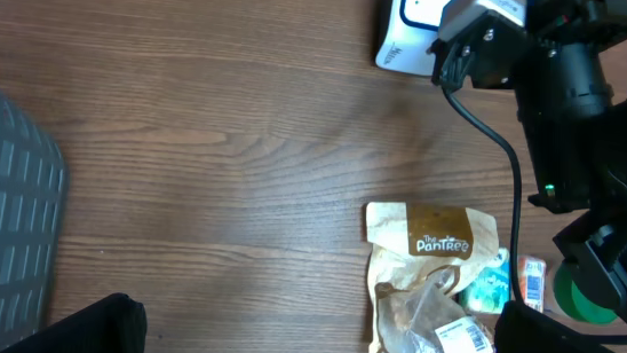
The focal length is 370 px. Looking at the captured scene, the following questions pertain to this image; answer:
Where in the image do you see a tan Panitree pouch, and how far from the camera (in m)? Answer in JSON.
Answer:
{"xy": [435, 241], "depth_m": 0.395}

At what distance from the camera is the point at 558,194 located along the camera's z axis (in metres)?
0.265

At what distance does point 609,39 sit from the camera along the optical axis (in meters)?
0.257

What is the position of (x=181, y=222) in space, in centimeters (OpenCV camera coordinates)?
(-14.2, 5.0, 39.8)

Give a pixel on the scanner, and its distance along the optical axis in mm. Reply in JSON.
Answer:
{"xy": [409, 26], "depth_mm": 413}

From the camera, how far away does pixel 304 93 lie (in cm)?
44.8

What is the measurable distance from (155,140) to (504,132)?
432mm

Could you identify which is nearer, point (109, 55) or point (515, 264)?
point (515, 264)

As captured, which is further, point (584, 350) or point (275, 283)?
point (275, 283)

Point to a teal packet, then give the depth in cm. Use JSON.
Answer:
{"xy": [486, 290], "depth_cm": 41.3}

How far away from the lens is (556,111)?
10.20 inches

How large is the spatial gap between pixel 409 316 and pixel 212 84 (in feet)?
1.099

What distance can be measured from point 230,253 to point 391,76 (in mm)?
292

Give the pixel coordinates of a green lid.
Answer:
(577,299)

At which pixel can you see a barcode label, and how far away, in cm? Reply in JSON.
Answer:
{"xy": [463, 340], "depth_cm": 36.3}

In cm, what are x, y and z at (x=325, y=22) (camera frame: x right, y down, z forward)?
(1.5, -19.3, 47.0)

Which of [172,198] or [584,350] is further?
[172,198]

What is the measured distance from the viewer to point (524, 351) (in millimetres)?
82

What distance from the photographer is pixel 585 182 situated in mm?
248

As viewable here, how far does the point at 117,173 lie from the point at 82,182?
35 millimetres

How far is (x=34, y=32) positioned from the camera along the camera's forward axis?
0.407m

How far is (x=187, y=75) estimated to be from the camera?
1.403 ft
